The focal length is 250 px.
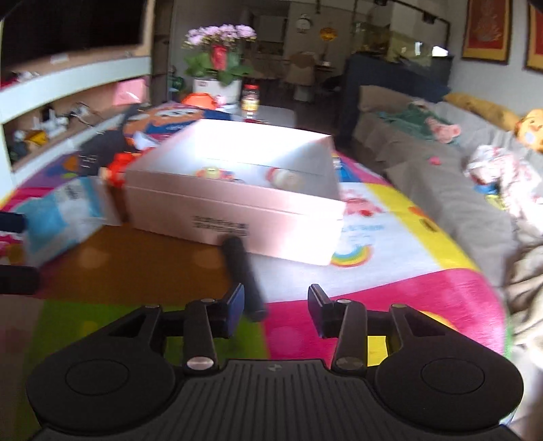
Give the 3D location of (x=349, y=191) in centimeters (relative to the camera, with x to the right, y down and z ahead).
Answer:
(10.5, -5.4, 34.5)

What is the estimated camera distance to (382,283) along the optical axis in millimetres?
210

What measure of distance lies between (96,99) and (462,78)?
3242 mm

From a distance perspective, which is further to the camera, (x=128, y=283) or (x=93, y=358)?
(x=128, y=283)

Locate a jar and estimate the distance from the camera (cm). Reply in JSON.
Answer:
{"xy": [251, 98], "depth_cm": 121.1}

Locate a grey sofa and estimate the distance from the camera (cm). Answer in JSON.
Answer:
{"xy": [458, 183], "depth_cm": 71.6}

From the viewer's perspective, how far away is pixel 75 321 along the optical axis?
142mm

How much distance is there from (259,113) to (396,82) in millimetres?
1345

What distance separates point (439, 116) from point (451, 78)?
1.934 feet

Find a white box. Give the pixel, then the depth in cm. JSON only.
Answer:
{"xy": [238, 189], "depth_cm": 19.3}

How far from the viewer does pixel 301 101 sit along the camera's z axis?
391.1 cm

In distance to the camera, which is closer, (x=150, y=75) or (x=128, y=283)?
(x=128, y=283)

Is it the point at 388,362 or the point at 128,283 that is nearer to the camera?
the point at 388,362

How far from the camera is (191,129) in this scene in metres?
0.313

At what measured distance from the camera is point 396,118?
4.281 ft

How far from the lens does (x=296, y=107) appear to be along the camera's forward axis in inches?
138.21

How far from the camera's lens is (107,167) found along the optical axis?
27.8 cm

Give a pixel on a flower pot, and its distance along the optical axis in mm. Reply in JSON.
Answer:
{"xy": [217, 84], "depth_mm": 1106}

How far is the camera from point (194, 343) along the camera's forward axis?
6.5 centimetres

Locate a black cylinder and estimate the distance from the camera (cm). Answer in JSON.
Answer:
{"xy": [241, 275], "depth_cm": 18.9}

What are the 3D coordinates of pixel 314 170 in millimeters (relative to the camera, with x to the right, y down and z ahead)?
(58, -86, 361)

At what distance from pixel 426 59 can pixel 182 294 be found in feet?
8.663
